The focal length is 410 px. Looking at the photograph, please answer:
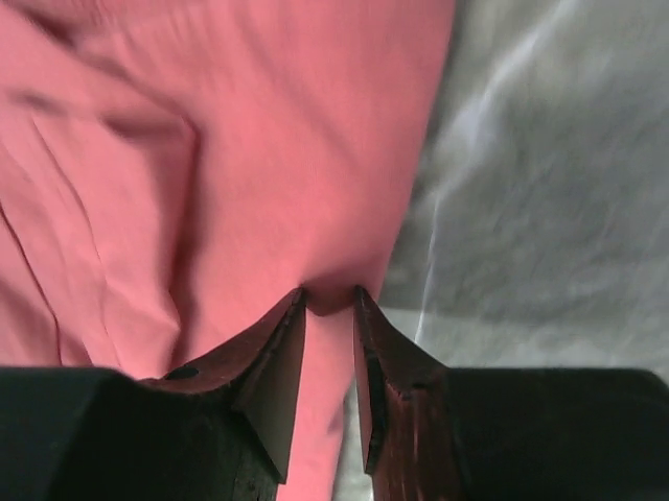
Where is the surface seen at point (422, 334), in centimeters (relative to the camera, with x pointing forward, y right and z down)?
(15.3, 3.0, 3.2)

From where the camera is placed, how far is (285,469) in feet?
0.368

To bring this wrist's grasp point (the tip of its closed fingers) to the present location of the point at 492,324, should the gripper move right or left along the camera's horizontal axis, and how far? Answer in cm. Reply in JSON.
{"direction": "right", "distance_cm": 5.7}

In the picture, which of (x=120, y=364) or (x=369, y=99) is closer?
(x=369, y=99)

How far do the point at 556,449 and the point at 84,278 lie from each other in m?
0.196

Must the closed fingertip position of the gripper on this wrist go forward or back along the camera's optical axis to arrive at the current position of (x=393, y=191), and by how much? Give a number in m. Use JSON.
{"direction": "back", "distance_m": 0.025}

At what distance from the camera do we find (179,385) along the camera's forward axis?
0.216 ft

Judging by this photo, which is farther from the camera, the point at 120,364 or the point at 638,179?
the point at 120,364

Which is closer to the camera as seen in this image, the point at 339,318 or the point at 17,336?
the point at 339,318

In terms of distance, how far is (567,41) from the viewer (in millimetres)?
98

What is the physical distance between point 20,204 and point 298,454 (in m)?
0.167

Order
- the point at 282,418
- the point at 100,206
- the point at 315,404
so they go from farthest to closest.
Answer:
the point at 315,404, the point at 100,206, the point at 282,418

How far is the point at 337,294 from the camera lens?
0.146 metres

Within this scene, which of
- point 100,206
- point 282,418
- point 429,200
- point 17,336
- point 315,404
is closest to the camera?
point 282,418

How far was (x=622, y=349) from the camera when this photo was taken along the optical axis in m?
0.132

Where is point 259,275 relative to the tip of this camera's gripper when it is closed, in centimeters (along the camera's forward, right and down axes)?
(0.7, -2.6, -0.8)

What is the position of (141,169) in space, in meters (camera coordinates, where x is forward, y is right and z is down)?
(0.132, -0.065, -0.025)

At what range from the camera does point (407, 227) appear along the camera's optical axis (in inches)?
5.29

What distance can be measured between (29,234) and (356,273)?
15.0 cm

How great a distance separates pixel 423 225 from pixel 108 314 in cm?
14.1

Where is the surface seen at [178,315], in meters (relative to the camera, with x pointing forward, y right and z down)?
(0.168, -0.068, 0.028)

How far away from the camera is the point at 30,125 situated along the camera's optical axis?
0.141m

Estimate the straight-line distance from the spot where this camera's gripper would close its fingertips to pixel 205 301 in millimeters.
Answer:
57

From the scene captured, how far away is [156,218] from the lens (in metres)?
0.140

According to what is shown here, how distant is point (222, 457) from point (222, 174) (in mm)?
100

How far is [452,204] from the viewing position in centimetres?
12.6
